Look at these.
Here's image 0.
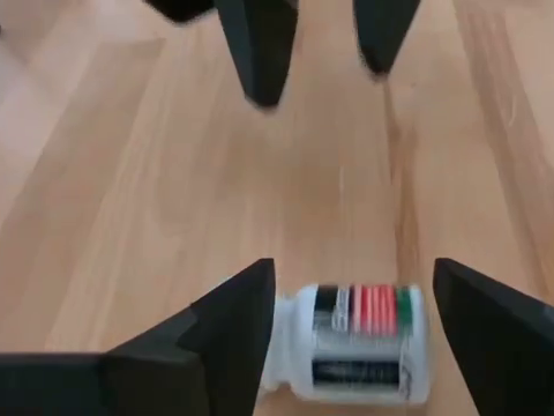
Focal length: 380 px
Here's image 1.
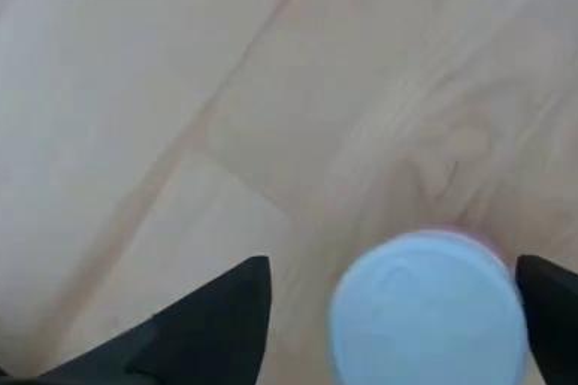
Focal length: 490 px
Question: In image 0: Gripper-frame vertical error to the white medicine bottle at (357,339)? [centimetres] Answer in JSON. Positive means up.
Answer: {"up_cm": -1.5}

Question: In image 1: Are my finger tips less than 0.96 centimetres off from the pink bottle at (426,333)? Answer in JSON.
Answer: {"result": false}

